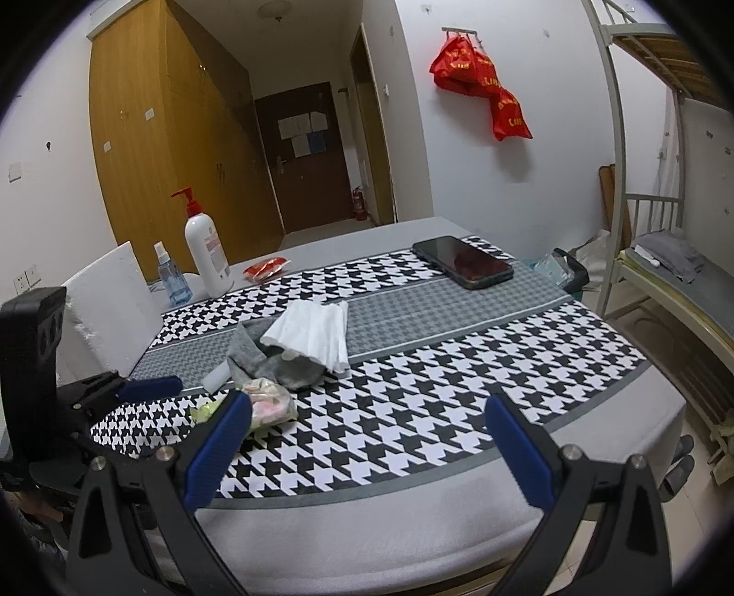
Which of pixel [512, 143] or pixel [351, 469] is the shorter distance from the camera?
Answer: pixel [351, 469]
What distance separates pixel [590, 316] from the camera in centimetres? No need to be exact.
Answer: 23
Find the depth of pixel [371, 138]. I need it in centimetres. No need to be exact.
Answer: 240
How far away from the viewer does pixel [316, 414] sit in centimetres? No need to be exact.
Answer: 21
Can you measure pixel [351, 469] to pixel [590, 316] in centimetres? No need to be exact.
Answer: 28
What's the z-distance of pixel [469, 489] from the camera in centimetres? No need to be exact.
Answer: 13
